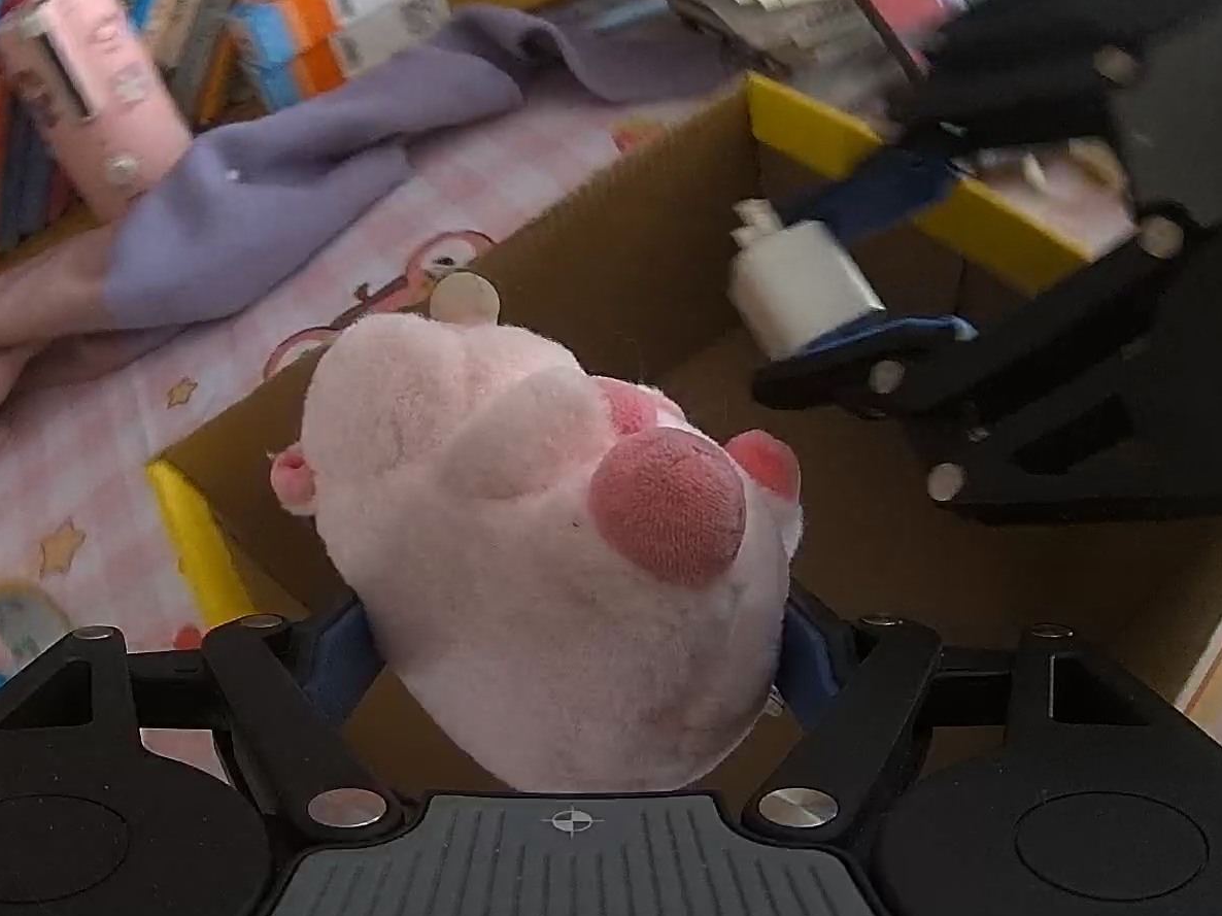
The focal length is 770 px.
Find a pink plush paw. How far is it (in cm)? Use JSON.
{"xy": [553, 563], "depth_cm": 10.0}
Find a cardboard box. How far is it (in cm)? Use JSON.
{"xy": [636, 202], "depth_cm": 25.6}
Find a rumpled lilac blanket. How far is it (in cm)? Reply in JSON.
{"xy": [285, 192], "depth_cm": 41.0}
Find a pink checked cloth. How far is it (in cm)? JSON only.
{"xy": [90, 511], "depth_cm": 33.9}
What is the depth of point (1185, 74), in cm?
9.3
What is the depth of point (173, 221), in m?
0.380
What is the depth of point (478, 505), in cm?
10.5
